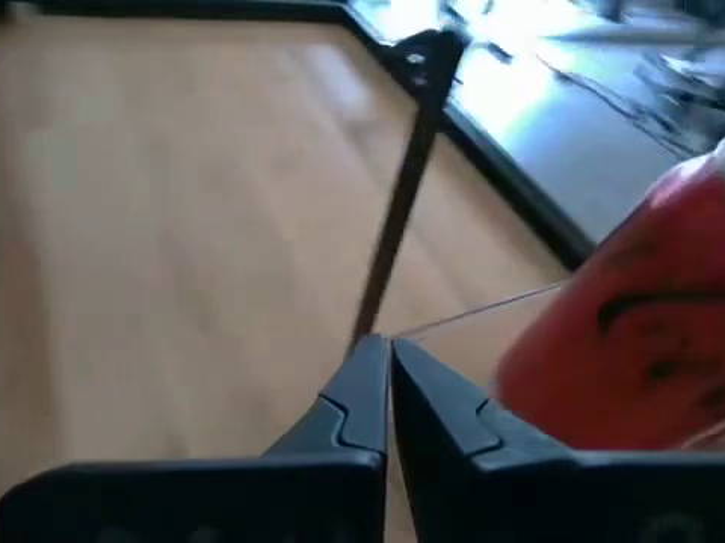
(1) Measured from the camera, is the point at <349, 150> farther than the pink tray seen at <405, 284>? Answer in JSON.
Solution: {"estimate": null}
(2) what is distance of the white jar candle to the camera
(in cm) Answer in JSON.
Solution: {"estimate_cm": null}
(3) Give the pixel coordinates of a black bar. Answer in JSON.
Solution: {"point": [405, 196]}
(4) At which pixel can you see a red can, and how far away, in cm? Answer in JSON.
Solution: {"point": [677, 332], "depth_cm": 13.5}
